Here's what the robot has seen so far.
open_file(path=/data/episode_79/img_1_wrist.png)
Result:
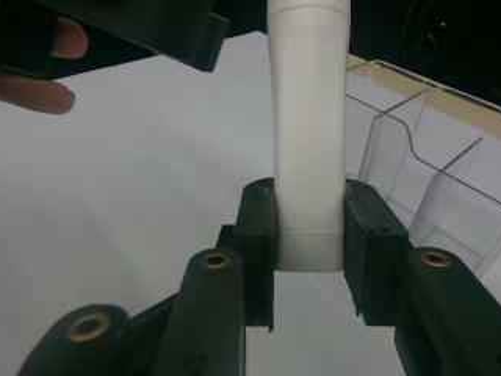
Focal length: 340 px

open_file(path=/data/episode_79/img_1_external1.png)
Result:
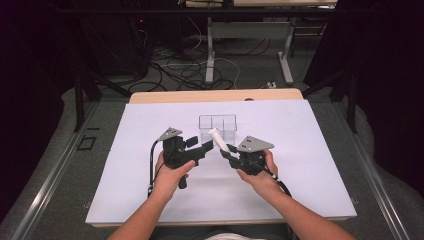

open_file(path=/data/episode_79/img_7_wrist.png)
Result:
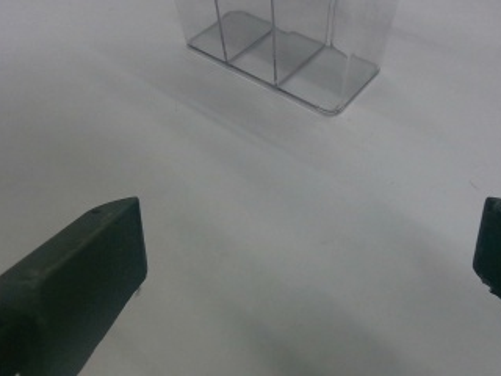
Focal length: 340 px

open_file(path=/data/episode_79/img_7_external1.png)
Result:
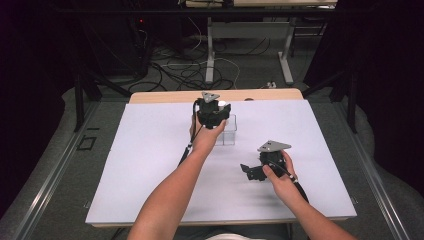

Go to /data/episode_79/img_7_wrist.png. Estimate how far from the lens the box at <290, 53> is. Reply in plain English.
Relative to the camera, the box at <290, 53> sits at a depth of 17.8 cm.
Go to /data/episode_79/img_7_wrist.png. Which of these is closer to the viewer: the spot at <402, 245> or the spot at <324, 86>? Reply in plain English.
Looking at the spot at <402, 245> and the spot at <324, 86>, what sits nearer the lens is the spot at <402, 245>.
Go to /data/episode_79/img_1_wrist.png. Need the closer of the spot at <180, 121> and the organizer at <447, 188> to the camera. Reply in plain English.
Out of the spot at <180, 121> and the organizer at <447, 188>, closest to the camera is the organizer at <447, 188>.
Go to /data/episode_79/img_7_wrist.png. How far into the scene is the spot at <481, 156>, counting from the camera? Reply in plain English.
The z-distance from the camera to the spot at <481, 156> is 16.9 cm.
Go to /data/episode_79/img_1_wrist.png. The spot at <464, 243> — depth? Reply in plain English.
The spot at <464, 243> sits 16.4 cm from the camera.
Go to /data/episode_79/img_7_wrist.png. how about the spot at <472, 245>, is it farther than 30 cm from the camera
Nope.
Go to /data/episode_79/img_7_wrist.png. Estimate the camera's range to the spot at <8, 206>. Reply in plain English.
The depth of the spot at <8, 206> is 18.0 cm.
